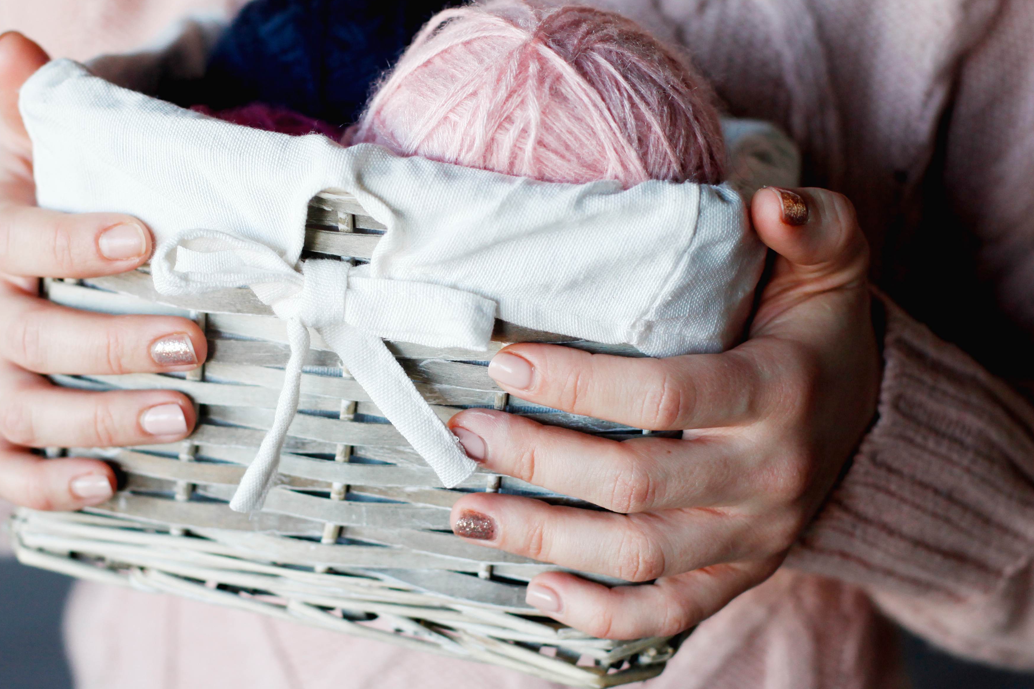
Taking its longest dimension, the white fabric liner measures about 18.4cm.
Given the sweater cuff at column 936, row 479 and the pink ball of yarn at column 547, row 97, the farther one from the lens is the sweater cuff.
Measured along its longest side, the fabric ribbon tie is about 9.6cm.
